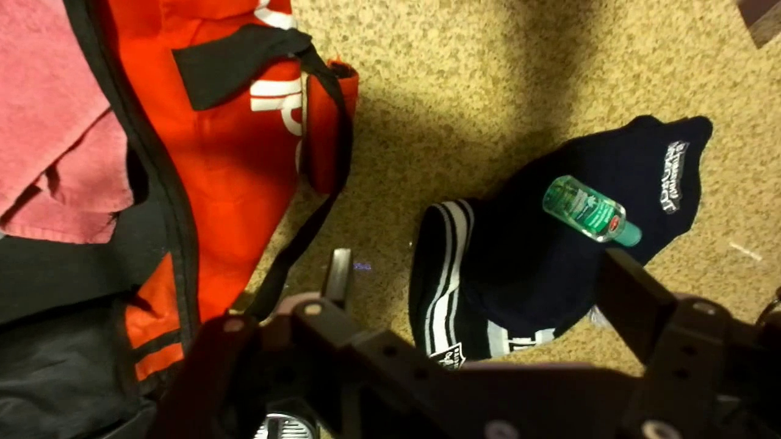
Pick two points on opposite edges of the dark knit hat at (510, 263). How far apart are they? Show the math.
Actual size ~ 32.7 cm
Edges: (408, 312), (700, 174)
Size in pixels = sqrt((700 - 408)**2 + (312 - 174)**2) = 323 px
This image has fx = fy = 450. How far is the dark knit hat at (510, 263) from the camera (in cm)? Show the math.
Distance from the camera = focal length * actual size / size in pixels = 450 * 32.7 / 323 = 45.6 cm
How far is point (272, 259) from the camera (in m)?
0.421
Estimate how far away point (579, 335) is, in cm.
54.4
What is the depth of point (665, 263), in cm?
52.1
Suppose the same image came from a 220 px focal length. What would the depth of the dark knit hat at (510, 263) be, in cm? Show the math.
Distance from the camera = focal length * actual size / size in pixels = 220 * 32.7 / 323 = 22.3 cm
